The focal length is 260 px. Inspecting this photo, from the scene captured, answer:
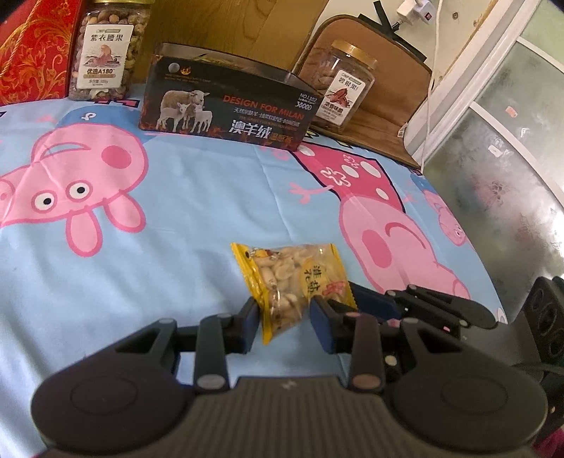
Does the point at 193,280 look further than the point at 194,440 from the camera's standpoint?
Yes

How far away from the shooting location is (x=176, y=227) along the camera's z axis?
0.173 meters

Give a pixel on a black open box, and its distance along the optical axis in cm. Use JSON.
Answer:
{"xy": [226, 109], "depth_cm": 24.8}

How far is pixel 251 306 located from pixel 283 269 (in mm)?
35

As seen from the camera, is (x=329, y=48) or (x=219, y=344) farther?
(x=329, y=48)

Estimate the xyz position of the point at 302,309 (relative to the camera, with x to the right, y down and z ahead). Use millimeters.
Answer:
(8, 39, 149)

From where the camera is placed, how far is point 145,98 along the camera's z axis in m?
0.204

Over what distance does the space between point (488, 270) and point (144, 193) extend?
66.4 cm

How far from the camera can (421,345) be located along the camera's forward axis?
7.3 cm

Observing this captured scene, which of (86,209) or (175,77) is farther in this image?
(175,77)

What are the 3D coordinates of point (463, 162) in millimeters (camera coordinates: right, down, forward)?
(446, -203, 538)

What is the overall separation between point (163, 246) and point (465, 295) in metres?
0.374

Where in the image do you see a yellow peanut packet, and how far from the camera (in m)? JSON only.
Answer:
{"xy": [293, 278], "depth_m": 0.151}

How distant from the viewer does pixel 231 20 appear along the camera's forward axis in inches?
12.51

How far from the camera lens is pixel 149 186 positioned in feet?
0.602

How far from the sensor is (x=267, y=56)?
399 millimetres

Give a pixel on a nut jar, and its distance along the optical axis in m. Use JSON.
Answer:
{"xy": [102, 60], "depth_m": 0.194}

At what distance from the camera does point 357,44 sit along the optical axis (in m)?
0.400

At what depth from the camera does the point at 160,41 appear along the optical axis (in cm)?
30.2

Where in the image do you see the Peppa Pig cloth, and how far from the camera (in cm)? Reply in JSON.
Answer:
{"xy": [176, 218], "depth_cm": 17.8}

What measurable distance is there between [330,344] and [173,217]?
140 millimetres
